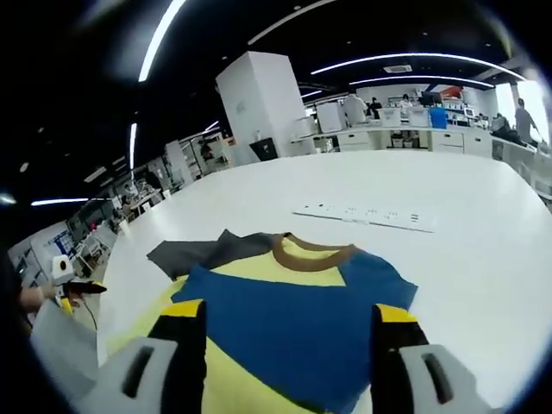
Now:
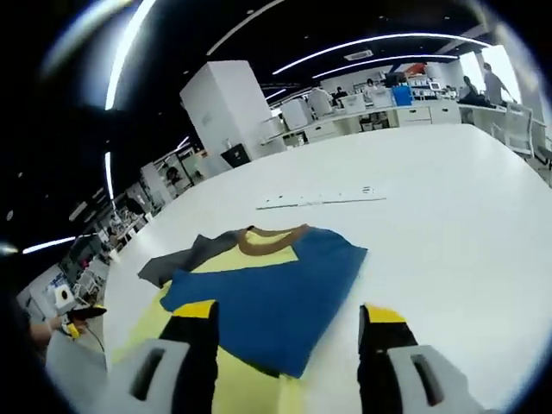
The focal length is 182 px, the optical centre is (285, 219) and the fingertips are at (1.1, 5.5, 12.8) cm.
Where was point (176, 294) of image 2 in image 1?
[191, 293]
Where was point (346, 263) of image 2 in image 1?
[397, 300]
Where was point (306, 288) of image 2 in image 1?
[355, 321]
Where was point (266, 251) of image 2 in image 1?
[306, 267]
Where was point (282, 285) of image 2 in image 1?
[327, 313]
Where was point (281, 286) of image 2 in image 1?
[326, 314]
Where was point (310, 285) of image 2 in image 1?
[360, 318]
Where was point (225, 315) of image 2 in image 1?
[251, 332]
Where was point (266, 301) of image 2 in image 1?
[306, 328]
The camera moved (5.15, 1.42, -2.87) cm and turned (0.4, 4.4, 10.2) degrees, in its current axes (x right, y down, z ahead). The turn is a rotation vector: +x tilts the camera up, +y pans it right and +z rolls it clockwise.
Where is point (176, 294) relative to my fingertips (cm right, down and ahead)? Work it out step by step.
Match in image 1: (191, 293)
Lens distortion: too large to triangulate
Estimated depth ≈ 25.9 cm
Right of the camera ≈ -19.4 cm
Down from the camera ≈ 13.3 cm
Offset = (right, down, depth) - fingertips = (-19.4, 13.3, 25.9) - (1.1, 5.5, 12.8) = (-20.5, 7.8, 13.1) cm
Between the fingers? no
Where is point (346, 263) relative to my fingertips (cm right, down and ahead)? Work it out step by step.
Match in image 1: (397, 300)
Lens distortion: too large to triangulate
Estimated depth ≈ 19.0 cm
Right of the camera ≈ 6.7 cm
Down from the camera ≈ 4.9 cm
Offset = (right, down, depth) - fingertips = (6.7, 4.9, 19.0) - (1.1, 5.5, 12.8) = (5.6, -0.6, 6.2) cm
Between the fingers? no
